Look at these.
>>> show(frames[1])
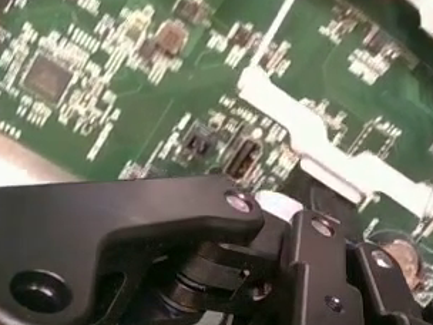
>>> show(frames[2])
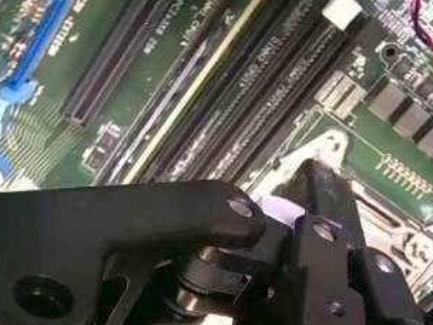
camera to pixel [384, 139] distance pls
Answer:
17.5 cm
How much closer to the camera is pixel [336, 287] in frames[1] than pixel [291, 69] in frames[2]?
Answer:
6.9 cm
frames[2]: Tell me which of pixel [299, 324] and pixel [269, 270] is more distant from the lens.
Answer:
pixel [269, 270]
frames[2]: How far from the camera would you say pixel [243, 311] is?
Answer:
10.8 cm
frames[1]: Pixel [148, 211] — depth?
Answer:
9.5 cm
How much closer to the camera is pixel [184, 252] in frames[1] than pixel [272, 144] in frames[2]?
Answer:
7.4 cm
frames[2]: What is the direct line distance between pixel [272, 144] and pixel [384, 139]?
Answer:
3.6 cm
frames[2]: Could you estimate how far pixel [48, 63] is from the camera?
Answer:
17.0 cm
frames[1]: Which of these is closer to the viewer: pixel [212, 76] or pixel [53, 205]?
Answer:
pixel [53, 205]
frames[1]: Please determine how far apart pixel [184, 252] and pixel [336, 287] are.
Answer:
2.8 cm
